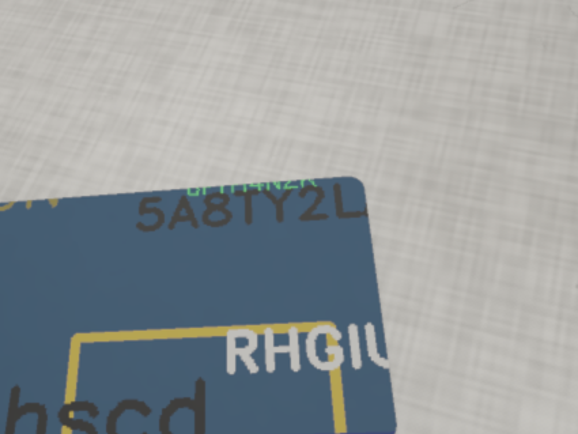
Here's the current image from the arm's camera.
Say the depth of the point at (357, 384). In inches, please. 5.3
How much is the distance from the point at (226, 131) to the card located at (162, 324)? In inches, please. 1.9
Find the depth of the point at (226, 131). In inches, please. 6.6
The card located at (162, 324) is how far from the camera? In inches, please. 5.6
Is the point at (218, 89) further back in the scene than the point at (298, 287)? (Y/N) Y
